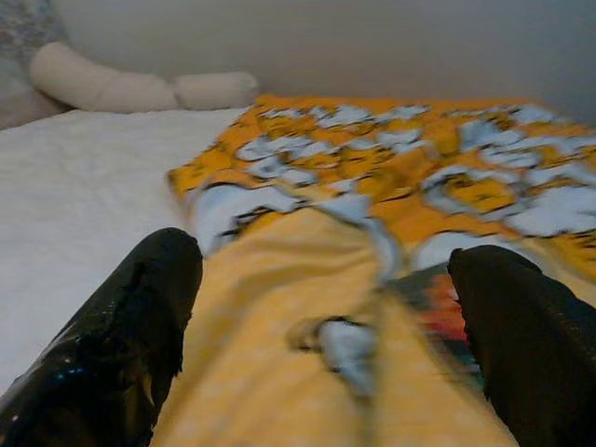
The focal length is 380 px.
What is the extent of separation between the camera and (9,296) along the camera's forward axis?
1.393 feet

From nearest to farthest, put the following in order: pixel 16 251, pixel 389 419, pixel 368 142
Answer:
1. pixel 389 419
2. pixel 16 251
3. pixel 368 142

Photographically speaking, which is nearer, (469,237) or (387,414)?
(387,414)

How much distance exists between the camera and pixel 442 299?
0.34 meters

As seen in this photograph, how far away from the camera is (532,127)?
845 millimetres

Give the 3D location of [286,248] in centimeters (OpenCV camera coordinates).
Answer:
(-1.3, 2.6, 36.6)

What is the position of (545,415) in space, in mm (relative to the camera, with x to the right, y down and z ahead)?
(43, 34, 66)

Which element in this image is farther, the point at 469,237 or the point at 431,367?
the point at 469,237

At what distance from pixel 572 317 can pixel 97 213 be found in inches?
25.39

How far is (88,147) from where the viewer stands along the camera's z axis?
2.952 ft

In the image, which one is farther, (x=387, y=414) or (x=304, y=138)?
(x=304, y=138)

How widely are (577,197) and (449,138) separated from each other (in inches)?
10.36

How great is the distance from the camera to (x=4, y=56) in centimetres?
113.4

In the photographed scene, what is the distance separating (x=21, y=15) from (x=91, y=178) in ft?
2.90

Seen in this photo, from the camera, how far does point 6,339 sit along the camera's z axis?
370 mm

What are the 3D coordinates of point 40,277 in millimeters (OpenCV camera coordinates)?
(-314, 67, 455)

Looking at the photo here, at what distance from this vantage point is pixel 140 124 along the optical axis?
41.57 inches

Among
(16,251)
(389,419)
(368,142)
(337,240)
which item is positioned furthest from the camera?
(368,142)

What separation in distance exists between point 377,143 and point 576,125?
18.31 inches

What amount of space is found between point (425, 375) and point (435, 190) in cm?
35.7

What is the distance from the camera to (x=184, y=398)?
259 mm

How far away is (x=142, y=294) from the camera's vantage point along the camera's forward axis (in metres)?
0.07

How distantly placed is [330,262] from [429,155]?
1.325 feet
